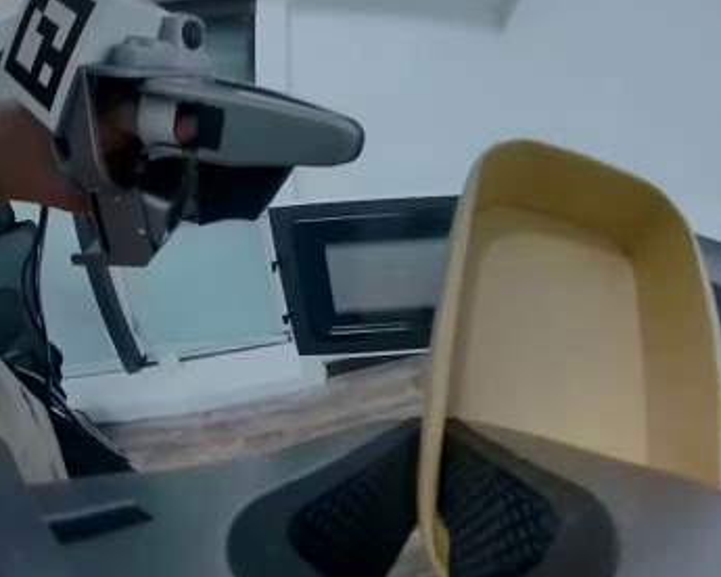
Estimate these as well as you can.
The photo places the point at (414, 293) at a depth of 46.1cm.
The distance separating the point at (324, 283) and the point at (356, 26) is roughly 112.1cm.
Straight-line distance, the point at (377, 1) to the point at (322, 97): 45.9cm.
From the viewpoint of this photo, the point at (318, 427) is 124.4cm away.
